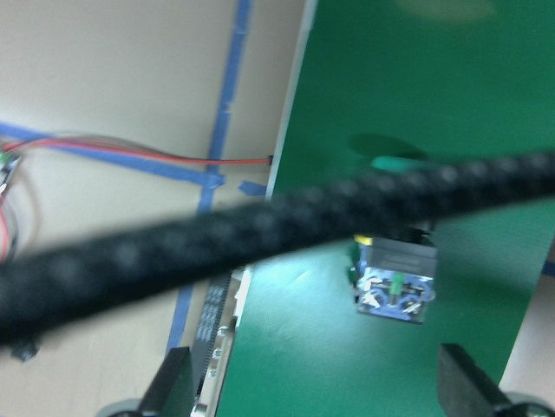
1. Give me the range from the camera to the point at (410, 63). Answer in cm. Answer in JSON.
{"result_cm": 20.9}
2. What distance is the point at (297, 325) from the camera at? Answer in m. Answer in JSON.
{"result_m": 0.233}
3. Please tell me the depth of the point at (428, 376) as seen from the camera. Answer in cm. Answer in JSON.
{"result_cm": 23.3}
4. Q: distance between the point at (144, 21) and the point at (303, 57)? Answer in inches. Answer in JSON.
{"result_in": 5.8}
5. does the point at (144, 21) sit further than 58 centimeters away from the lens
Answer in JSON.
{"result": false}
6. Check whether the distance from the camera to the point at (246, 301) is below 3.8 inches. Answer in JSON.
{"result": false}
